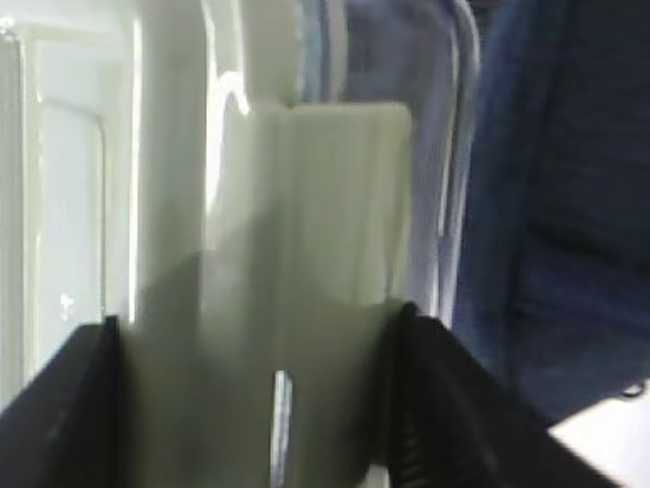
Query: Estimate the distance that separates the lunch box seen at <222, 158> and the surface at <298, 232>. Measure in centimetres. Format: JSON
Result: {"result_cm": 1.3}
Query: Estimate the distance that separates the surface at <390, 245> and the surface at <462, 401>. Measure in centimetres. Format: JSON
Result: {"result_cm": 2.3}
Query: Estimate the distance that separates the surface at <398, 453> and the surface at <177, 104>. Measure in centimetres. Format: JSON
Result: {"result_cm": 5.3}
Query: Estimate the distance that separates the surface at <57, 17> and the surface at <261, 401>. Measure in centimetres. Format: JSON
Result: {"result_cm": 6.1}
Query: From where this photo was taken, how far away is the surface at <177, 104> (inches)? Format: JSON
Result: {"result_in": 3.8}
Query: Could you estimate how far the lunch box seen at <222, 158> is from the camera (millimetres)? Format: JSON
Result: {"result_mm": 96}
